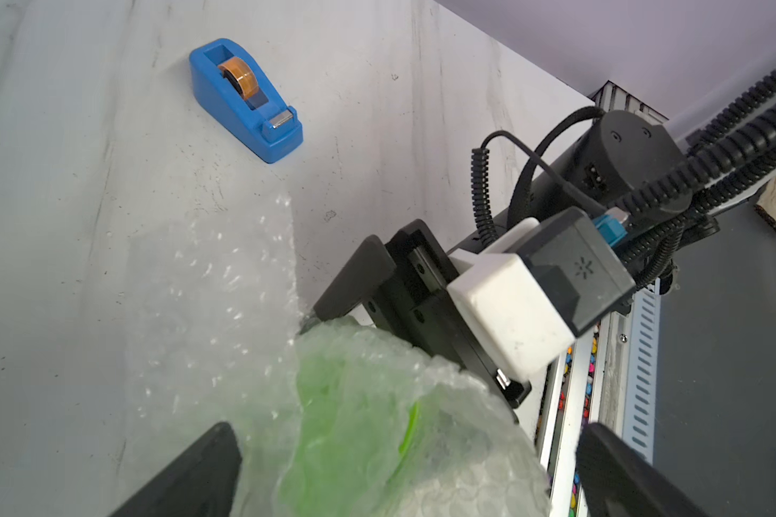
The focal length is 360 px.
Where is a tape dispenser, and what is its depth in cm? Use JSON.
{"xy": [224, 106], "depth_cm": 35.4}
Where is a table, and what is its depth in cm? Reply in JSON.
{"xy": [50, 175], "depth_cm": 31.0}
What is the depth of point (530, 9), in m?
0.61
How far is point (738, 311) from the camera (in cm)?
52.5
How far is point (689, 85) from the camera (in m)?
0.64
